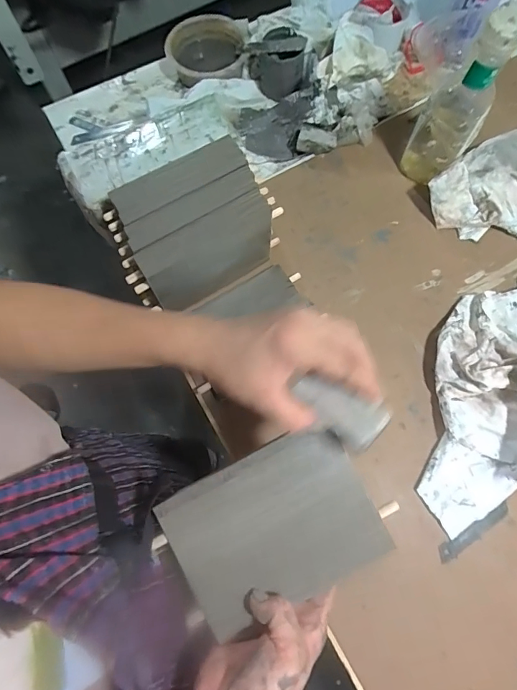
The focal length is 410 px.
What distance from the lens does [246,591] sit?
312 mm

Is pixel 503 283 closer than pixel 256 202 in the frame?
No

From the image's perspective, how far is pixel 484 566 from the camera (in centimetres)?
44.9

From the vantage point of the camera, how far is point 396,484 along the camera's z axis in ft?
1.537

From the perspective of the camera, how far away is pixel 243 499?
1.053 feet

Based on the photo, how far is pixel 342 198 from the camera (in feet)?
1.897

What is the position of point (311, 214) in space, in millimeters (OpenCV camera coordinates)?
(73, -180, 569)

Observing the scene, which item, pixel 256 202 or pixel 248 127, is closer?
pixel 256 202

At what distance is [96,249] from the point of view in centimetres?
165.5

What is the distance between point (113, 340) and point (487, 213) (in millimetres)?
506

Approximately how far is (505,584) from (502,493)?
0.094 meters

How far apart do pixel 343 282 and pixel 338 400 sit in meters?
0.274

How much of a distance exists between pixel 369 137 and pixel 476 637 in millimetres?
627

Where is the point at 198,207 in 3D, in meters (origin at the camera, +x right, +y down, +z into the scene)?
(-0.064, -0.147, 0.443)

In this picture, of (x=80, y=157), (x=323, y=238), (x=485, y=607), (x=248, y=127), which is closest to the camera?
(x=485, y=607)

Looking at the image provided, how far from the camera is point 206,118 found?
514mm

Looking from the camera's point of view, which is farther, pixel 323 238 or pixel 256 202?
pixel 323 238

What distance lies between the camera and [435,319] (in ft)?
1.719

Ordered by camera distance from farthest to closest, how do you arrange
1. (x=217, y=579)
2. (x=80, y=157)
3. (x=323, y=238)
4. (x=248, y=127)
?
(x=248, y=127) → (x=323, y=238) → (x=80, y=157) → (x=217, y=579)

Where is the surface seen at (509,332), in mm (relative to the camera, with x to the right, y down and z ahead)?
(307, -15, 504)

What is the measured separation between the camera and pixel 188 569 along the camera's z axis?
1.016 feet

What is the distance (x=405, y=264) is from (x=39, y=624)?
52.1cm

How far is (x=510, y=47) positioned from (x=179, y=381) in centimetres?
121.8
